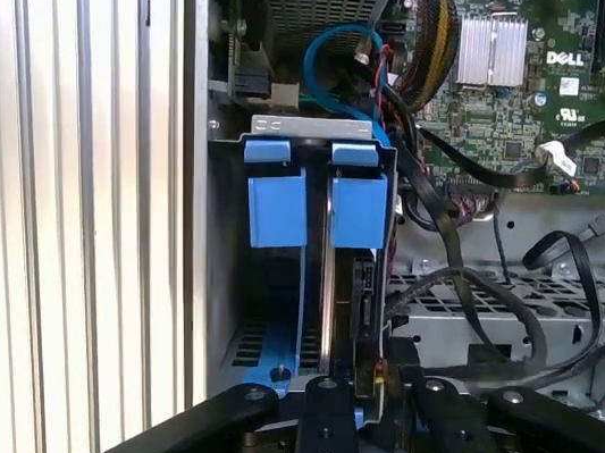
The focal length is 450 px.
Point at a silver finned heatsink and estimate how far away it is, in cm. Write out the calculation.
Location: (492, 47)
Edges: (489, 85), (495, 15)
Size in pixels = sqrt((495 - 489)**2 + (85 - 15)**2) = 70 px
Real size ~ 4.5 cm
Distance = focal length * real size / size in pixels = 450 * 4.5 / 70 = 28.9 cm
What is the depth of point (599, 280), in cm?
32.3
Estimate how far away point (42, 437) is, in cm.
33.9
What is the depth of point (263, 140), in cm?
16.4
